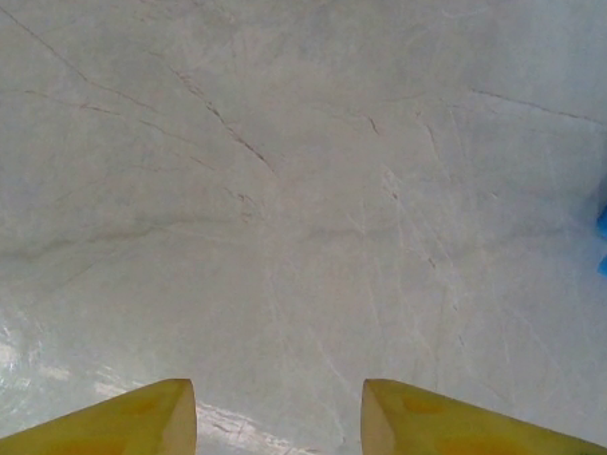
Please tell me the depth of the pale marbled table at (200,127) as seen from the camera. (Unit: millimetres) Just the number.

164

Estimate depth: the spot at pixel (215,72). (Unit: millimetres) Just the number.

161

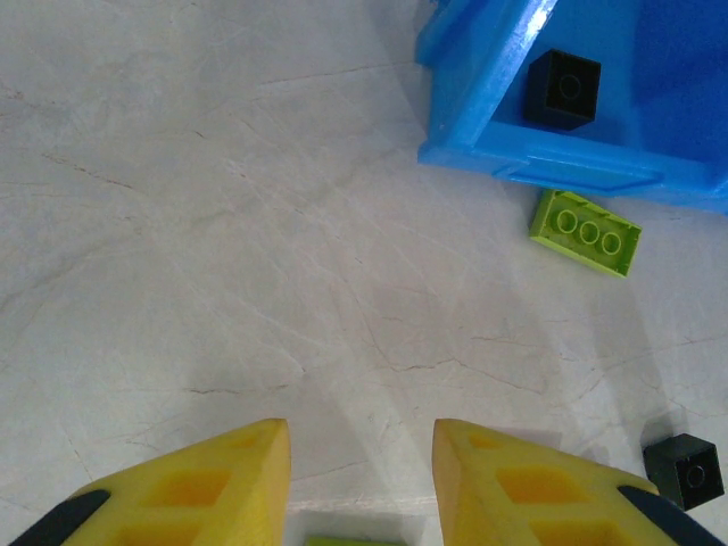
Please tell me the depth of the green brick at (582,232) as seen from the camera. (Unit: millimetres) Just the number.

255

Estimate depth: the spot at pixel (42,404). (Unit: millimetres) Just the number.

198

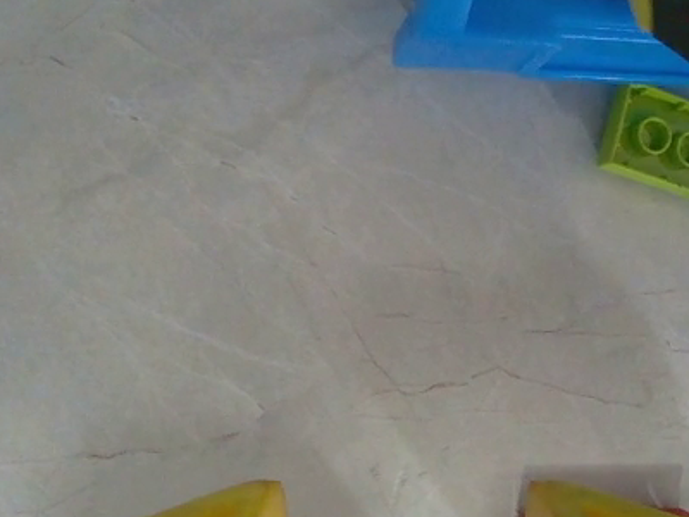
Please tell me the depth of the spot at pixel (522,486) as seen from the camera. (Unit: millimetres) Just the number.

236

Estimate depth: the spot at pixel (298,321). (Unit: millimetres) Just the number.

226

